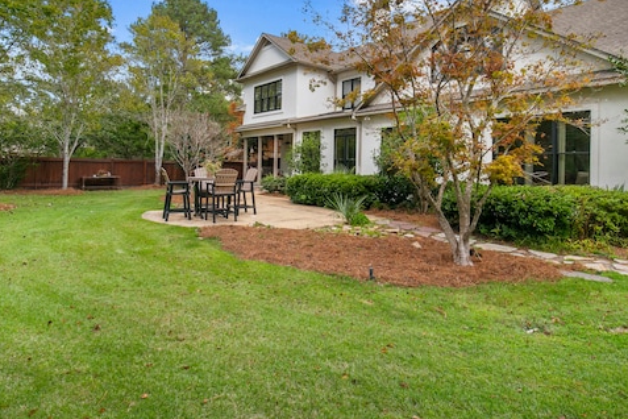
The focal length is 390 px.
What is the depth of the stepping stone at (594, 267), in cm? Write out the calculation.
Opposite edges: (583, 265), (608, 268)
Real size ≈ 34.6 cm
Size in pixels = √((608 − 583)² + (268 − 265)²) = 25 px
Depth = focal length × real size / size in pixels = 390 × 34.6 / 25 = 539.8 cm
